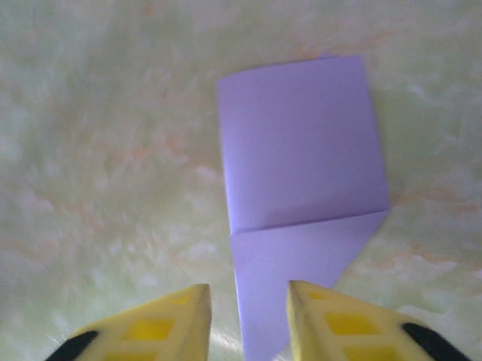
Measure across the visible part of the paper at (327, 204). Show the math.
True size ≈ 10.0 cm
Edge pixels: (229, 217), (388, 197)
Size in the image = √((388 - 229)² + (217 - 197)²) = 160 px
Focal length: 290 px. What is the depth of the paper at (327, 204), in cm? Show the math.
Distance from the camera = focal length · true size / size in the image = 290 · 10.0 / 160 = 18.1 cm
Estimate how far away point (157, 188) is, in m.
0.220
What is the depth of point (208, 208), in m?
0.206
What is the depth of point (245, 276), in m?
0.192
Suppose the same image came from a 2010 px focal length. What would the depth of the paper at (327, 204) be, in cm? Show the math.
Distance from the camera = focal length · true size / size in the image = 2010 · 10.0 / 160 = 125.6 cm
